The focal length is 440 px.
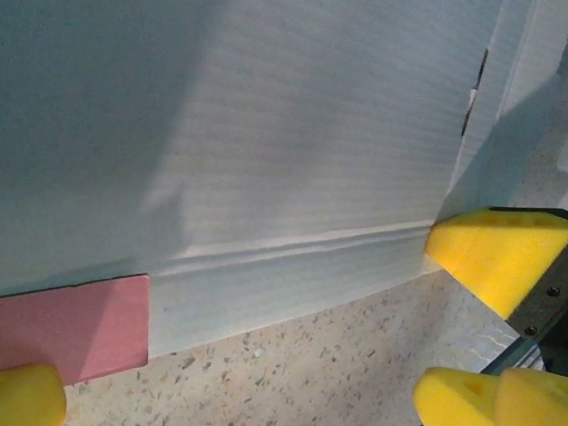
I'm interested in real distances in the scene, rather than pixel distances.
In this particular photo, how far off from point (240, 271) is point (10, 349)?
2.40 inches

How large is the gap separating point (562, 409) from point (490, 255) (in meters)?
0.15

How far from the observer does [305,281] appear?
153 millimetres

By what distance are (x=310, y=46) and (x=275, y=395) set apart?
12.2 cm

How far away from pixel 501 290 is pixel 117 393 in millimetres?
185

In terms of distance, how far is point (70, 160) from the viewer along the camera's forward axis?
0.275ft

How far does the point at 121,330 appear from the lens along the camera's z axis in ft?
0.34

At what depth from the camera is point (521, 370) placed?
85mm

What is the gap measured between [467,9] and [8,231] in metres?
0.18

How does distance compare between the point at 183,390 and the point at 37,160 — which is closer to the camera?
the point at 37,160

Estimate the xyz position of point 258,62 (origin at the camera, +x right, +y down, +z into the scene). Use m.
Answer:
(-0.006, -0.038, 0.110)

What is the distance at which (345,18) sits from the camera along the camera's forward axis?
5.02 inches

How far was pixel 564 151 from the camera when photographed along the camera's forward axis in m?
0.35

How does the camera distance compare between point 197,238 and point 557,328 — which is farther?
point 557,328

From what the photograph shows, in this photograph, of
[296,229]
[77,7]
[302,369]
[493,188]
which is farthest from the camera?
[493,188]

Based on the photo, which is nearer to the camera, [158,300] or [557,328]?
[158,300]

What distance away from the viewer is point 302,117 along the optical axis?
127 millimetres

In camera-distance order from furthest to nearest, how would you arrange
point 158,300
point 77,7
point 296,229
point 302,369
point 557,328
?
1. point 557,328
2. point 302,369
3. point 296,229
4. point 158,300
5. point 77,7

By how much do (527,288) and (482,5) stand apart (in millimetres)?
131

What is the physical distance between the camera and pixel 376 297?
19.6 cm

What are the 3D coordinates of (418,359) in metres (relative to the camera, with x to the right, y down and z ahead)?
(0.081, 0.089, 0.261)

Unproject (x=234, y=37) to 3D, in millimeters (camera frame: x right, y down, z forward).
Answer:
(-12, -41, 103)

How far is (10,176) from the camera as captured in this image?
0.08 m
